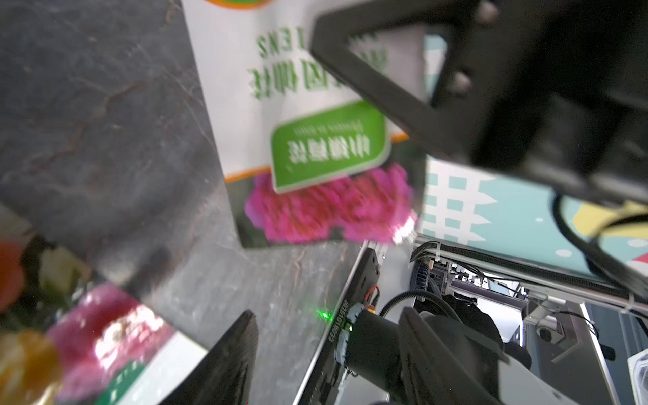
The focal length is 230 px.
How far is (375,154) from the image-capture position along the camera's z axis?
10.7 cm

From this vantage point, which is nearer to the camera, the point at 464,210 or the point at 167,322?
the point at 167,322

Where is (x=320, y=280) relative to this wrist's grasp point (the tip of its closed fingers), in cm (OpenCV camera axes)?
(-0.6, 2.5, 12.4)

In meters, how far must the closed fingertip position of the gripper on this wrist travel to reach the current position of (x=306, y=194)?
0.055

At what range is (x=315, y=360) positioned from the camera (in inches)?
9.29

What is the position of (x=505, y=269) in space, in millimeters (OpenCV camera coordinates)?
(397, 150, 503)

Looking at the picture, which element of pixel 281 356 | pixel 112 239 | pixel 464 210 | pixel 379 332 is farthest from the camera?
pixel 464 210

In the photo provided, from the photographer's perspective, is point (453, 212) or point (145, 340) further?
point (453, 212)

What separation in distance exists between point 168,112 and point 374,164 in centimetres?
9.0

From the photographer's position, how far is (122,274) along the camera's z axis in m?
0.088

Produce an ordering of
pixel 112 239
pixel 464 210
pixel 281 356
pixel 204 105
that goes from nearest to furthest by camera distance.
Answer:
pixel 112 239 < pixel 204 105 < pixel 281 356 < pixel 464 210

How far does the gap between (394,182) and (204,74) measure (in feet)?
0.322

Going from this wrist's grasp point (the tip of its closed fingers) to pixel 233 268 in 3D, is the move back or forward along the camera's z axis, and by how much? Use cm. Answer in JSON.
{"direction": "forward", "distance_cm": 3.6}

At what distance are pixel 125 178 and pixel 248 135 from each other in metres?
0.049

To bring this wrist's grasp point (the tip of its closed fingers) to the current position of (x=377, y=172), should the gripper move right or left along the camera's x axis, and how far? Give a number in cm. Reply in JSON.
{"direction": "right", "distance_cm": 2.4}

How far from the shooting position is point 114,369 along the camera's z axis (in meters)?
0.090

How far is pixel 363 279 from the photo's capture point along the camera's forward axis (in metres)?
0.295

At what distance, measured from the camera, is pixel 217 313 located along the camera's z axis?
0.415ft

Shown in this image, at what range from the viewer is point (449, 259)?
56.4cm

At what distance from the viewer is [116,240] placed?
0.277 ft

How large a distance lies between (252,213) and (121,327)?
0.065m

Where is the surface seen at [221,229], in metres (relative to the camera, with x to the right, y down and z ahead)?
(-0.056, 0.016, 0.121)

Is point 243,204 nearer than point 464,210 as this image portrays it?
Yes

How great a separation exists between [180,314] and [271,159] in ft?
0.271

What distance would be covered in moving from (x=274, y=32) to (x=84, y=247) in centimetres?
10.4

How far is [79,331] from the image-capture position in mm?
80

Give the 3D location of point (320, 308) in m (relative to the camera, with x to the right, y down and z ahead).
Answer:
(-0.006, 0.104, 0.227)
